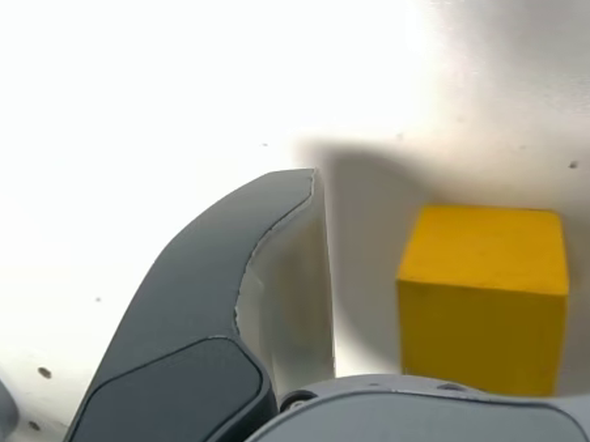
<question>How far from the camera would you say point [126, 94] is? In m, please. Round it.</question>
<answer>0.18</answer>
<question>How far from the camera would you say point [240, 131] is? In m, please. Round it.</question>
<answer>0.17</answer>
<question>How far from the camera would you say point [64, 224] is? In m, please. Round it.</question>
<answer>0.22</answer>
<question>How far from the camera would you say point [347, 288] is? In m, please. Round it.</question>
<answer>0.19</answer>
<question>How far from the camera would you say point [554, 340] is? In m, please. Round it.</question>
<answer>0.12</answer>
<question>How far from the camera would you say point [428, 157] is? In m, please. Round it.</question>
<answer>0.15</answer>
